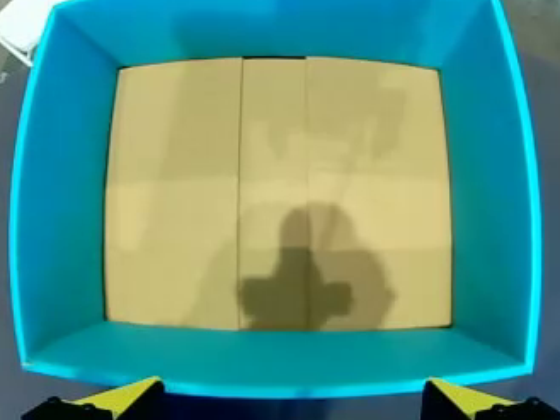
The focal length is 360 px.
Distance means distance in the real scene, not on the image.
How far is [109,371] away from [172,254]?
0.15 m

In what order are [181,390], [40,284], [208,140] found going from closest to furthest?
[181,390], [40,284], [208,140]

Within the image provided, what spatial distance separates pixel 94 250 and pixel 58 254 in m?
0.06

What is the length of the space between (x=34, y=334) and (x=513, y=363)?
35.0cm

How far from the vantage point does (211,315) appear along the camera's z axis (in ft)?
1.09

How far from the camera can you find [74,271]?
0.28m

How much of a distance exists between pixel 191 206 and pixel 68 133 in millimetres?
139

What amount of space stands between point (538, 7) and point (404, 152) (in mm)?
1677

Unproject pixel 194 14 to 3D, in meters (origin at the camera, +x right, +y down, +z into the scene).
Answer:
(-0.075, -0.173, 0.278)

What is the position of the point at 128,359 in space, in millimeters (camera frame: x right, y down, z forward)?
(-111, 105, 228)

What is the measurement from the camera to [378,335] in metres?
0.30

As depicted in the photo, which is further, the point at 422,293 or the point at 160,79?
the point at 160,79

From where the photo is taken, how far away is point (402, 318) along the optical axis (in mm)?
322

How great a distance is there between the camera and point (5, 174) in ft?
1.20

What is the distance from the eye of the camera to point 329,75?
351 mm

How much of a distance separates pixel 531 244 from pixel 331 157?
20.1cm

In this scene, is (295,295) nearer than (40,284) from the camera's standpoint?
No

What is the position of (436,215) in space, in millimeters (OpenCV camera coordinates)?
(154, 3, 333)

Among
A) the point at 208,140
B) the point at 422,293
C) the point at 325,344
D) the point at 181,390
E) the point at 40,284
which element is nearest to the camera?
the point at 181,390

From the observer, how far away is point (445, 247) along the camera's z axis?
1.079 feet

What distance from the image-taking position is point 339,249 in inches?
13.12

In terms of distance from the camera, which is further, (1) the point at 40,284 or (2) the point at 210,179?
(2) the point at 210,179

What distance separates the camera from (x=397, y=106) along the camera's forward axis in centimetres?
34.6
